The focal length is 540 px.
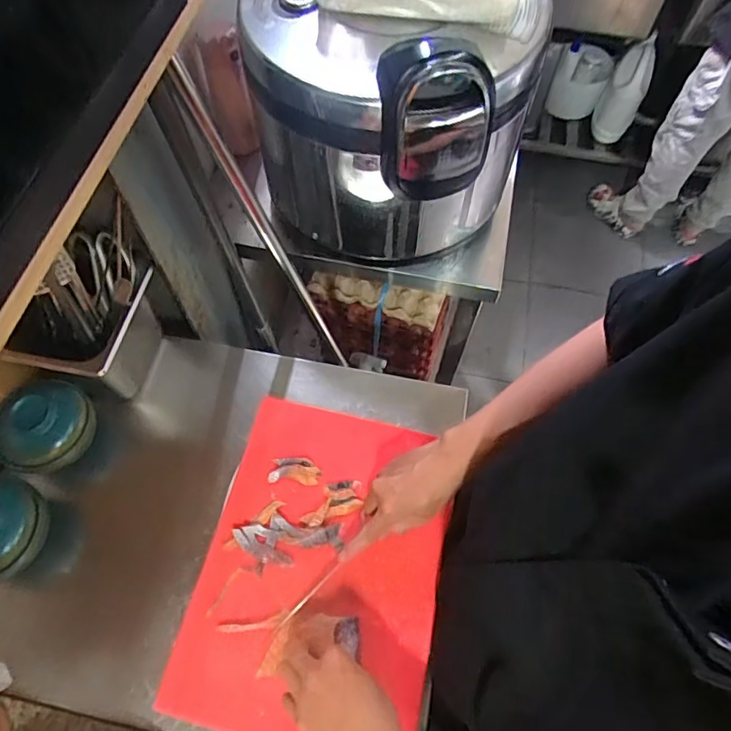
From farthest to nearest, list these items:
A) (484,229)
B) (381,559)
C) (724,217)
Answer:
(724,217) → (484,229) → (381,559)

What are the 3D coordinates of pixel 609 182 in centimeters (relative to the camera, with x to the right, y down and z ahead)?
(102.3, -77.0, 227.6)

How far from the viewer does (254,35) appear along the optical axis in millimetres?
656

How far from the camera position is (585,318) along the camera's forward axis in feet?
6.986

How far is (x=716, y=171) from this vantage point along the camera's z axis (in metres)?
1.929

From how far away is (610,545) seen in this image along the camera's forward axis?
329 mm

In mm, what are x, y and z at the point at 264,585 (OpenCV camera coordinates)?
(-120, 260, 630)

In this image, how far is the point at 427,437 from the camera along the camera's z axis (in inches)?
27.90

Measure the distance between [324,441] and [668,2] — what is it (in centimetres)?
190.5

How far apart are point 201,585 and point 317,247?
1.722 ft

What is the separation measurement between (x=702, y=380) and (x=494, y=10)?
520mm

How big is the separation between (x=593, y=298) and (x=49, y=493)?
1.948m

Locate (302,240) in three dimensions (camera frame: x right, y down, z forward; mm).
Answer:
(-104, -204, 872)

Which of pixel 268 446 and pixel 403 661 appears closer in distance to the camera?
pixel 403 661

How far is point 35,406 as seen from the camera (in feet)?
2.196

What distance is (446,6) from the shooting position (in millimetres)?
617

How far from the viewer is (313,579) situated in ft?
2.094

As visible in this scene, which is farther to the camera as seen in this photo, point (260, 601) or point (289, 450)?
point (289, 450)

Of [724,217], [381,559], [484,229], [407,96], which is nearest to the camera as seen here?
[407,96]

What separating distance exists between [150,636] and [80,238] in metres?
0.511

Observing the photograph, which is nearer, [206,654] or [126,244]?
[206,654]

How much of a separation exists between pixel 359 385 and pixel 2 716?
0.571 m

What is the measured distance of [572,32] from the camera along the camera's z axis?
190.8 centimetres
